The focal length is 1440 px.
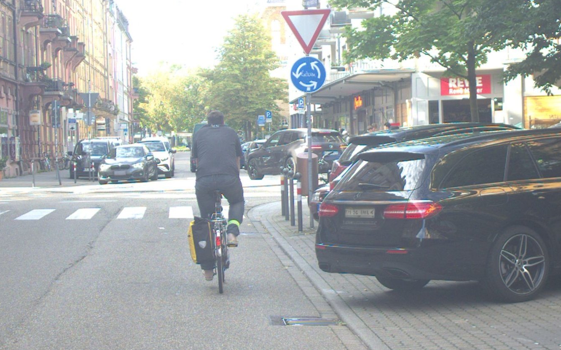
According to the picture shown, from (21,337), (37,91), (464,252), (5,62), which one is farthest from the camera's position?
(37,91)

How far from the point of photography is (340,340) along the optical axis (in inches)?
441

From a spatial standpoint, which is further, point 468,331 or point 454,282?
point 454,282

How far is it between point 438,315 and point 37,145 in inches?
2369

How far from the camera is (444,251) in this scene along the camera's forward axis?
12.2m

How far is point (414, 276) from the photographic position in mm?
12312

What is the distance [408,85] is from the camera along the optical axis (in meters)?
56.2

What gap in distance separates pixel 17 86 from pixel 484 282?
5399 cm

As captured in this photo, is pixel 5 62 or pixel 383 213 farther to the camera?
pixel 5 62

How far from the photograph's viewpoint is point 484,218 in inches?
483

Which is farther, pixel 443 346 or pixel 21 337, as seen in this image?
pixel 21 337

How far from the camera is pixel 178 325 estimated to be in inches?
473

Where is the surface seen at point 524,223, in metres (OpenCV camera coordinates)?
(2.09, 0.42, 12.50)

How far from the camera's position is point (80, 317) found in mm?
12559

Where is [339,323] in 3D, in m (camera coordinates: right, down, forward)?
(0.50, 1.25, 12.25)

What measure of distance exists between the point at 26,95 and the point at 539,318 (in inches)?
2297

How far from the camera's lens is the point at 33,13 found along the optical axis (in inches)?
2754

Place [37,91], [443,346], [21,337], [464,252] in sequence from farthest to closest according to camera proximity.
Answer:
1. [37,91]
2. [464,252]
3. [21,337]
4. [443,346]

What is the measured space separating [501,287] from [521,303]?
0.23 metres

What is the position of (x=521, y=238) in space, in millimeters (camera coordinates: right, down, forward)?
(2079, 545, 12568)

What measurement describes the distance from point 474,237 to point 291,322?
67.8 inches

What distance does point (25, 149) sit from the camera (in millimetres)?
66287

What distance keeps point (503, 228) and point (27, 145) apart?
182 feet
